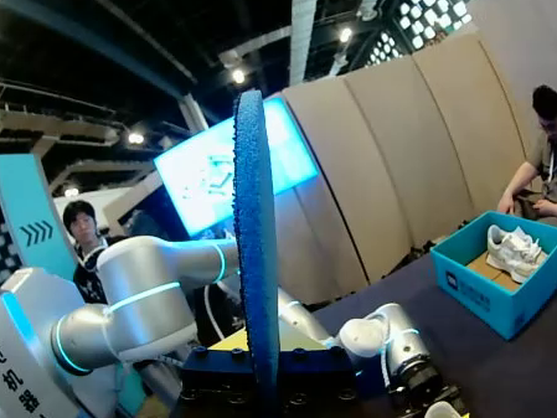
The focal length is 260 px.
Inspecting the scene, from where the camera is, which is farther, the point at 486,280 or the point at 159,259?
the point at 486,280

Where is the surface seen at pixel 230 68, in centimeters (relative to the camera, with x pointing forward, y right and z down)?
(521.9, -105.4, -317.4)

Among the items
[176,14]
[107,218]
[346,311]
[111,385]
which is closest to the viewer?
[111,385]

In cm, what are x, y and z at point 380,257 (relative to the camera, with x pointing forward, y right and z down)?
(212.3, 88.6, 40.9)

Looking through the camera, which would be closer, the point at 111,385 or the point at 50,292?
the point at 50,292

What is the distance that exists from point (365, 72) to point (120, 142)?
17.012 feet

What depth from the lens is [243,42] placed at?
4.56m

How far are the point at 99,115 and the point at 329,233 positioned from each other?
5.31 meters

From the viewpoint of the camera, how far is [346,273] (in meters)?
2.09

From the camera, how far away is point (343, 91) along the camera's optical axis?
2059 millimetres

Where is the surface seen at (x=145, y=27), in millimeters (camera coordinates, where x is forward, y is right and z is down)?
(3180, -2161, -3092)

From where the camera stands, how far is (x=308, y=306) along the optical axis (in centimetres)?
232.9

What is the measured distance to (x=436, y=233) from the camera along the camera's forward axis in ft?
7.39

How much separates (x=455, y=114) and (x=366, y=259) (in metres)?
1.68

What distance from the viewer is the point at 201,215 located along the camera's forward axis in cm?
183.8

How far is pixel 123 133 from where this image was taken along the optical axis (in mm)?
5007

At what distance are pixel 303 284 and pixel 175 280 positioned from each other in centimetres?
198.7

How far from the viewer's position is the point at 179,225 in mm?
2343

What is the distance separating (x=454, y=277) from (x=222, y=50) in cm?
558.3

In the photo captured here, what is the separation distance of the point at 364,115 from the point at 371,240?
107.9 centimetres

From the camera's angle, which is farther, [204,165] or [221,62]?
[221,62]

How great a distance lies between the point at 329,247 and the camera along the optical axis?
202.9 cm

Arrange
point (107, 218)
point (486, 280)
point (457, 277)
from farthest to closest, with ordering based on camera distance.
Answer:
point (107, 218) > point (457, 277) > point (486, 280)
